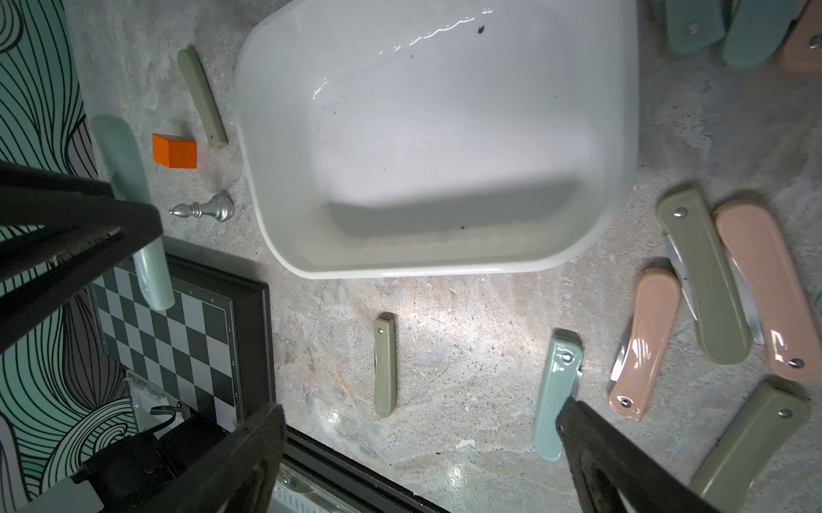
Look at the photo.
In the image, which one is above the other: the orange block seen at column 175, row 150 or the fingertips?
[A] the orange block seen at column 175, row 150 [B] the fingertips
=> [A]
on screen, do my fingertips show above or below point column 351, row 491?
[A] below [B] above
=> [B]
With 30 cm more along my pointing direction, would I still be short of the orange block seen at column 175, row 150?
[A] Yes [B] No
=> [B]
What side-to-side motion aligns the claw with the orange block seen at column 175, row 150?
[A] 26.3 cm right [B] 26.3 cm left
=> [B]
